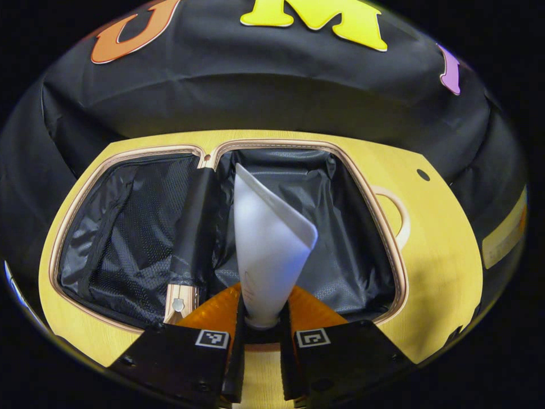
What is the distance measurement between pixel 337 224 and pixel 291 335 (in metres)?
0.208

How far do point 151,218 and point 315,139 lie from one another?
0.407 meters

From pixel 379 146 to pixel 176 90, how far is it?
56.5cm

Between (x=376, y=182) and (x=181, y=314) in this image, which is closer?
(x=181, y=314)

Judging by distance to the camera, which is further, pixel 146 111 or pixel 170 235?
pixel 146 111

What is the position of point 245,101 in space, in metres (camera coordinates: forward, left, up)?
(0.340, 0.058, 0.261)

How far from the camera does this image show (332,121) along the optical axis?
39.9cm

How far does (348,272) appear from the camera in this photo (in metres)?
0.202

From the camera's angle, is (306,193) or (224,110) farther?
(224,110)

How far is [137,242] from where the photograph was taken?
17.0 centimetres

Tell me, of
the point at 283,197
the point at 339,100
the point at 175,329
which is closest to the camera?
the point at 175,329

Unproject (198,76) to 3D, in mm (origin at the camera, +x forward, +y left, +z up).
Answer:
(264, 152, 311)

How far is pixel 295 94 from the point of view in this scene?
0.331 meters

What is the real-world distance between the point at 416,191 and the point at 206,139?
1.747ft

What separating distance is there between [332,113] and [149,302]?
1.743ft

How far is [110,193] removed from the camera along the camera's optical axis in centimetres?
20.1

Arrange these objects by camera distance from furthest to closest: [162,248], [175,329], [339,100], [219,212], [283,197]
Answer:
[339,100] > [283,197] > [219,212] > [162,248] > [175,329]

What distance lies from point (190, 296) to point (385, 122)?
1.948 feet

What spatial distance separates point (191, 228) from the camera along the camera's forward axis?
15.8cm

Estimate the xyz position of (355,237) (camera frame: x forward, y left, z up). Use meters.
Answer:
(0.223, -0.113, -0.050)

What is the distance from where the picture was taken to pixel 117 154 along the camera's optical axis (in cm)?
22.5

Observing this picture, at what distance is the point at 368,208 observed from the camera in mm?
212

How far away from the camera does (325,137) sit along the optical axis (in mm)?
432
